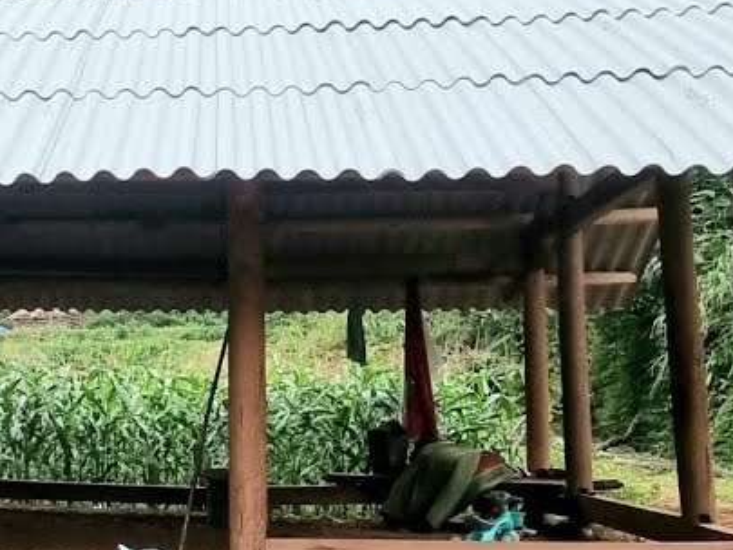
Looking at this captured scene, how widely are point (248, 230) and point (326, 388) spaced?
7485 millimetres

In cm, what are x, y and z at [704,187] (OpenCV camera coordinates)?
(400, -111, 1614)

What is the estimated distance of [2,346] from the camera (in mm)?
24564

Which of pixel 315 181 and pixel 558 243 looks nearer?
pixel 315 181

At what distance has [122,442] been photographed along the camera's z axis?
11.7 metres

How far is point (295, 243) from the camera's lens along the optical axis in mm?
8636

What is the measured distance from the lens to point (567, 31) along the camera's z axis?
7027 mm

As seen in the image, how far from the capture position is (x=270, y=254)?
29.0 feet

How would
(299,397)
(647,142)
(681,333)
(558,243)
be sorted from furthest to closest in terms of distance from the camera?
(299,397) > (558,243) > (681,333) > (647,142)

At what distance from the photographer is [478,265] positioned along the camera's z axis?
29.8ft

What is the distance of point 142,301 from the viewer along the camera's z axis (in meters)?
9.44

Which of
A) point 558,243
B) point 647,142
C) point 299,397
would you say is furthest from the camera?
point 299,397

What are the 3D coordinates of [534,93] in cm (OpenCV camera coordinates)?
(75, -86, 597)

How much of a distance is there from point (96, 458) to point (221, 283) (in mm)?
3554

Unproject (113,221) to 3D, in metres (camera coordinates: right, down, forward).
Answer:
(-1.65, -0.35, 7.75)

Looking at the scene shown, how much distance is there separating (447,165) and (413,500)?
115 inches

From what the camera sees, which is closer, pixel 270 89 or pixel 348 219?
pixel 270 89

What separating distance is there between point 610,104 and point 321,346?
18.2 metres

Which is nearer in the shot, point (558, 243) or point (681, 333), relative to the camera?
point (681, 333)

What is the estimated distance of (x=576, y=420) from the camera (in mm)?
8402

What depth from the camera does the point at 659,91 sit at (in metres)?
5.92

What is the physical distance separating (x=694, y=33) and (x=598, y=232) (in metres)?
2.29

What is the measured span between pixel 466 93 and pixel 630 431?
400 inches
